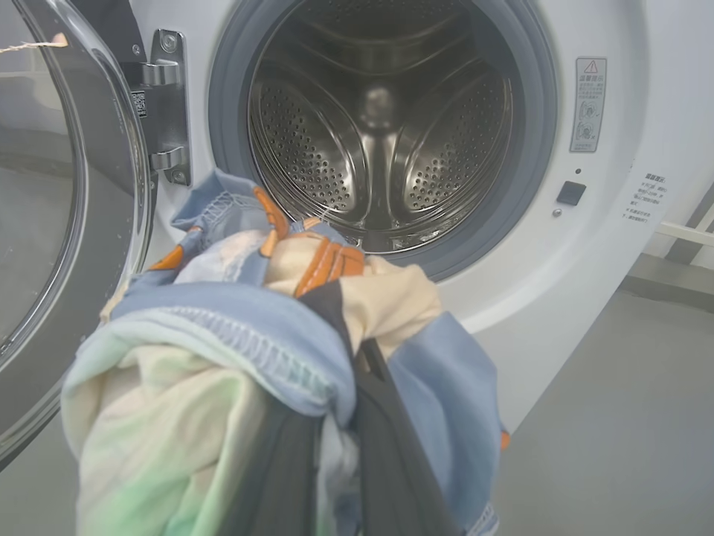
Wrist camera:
Question: Identify whichever of pixel (673, 310) and pixel (201, 162) lies farther from the camera. Reply in plain English.
Answer: Pixel (673, 310) sits farther back.

Question: depth from camera for pixel (609, 366)
Reply in plain English.
Answer: About 87.0 centimeters from the camera.

Question: Farther one, pixel (534, 289) or pixel (552, 147)? Reply in plain English.
Answer: The farther one is pixel (534, 289).

Question: Tell me the distance from the viewpoint to pixel (558, 226). Reply in plain English.
Answer: The camera is 36.9 centimeters from pixel (558, 226).

